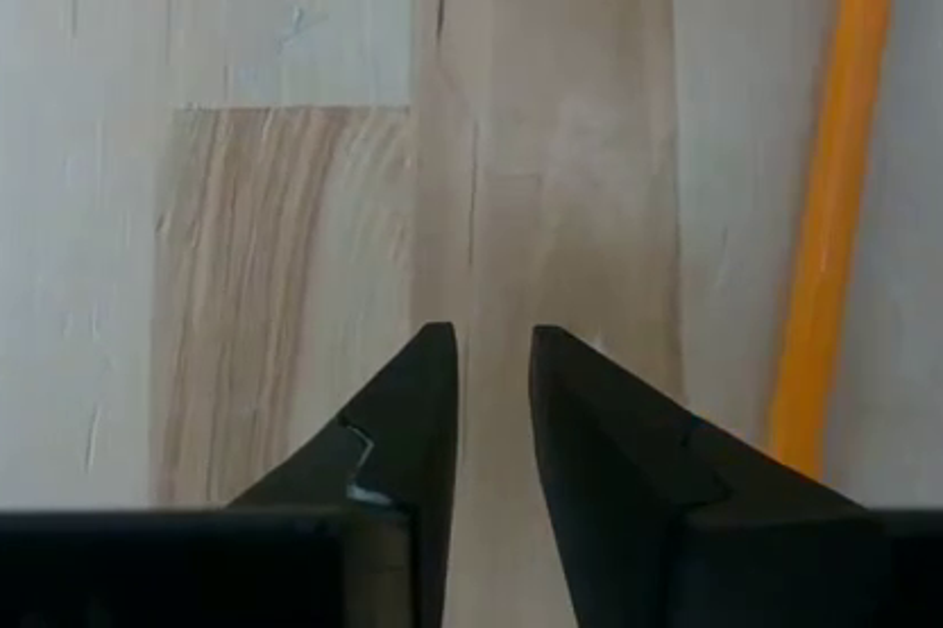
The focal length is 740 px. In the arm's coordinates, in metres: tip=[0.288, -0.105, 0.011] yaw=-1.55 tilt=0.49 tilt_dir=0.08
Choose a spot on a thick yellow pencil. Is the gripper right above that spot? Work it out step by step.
Thick yellow pencil: at (860, 37)
Spot straight below the gripper: (490, 354)
Offset right in the image: about 0.060 m
Offset up in the image: about 0.050 m
Image right, in the arm's axes = (cos(yaw), sin(yaw)) = (cos(-1.55), sin(-1.55)) = (0.021, -1.000)
Image up, in the arm's axes = (-sin(yaw), cos(yaw)) = (1.000, 0.021)
Move = offset right * image right + offset up * image up = 0.060 * (0.021, -1.000) + 0.050 * (1.000, 0.021) = (0.051, -0.059) m
Goal = tip + move = (0.288, -0.105) + (0.051, -0.059) = (0.339, -0.164) m
Length of the move = sqrt(0.051^2 + (-0.059)^2) = 0.078 m
Lined up (within 0.02 m)? 0.078 >= 0.02, so no
